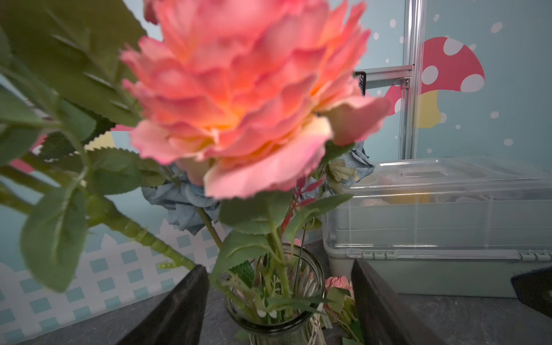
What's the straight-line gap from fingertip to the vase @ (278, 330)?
9.2 centimetres.
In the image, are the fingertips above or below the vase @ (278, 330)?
Above.
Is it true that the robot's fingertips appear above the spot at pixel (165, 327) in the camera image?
Yes.
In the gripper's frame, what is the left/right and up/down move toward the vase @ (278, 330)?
0.1 centimetres to the left, 9.0 centimetres down.
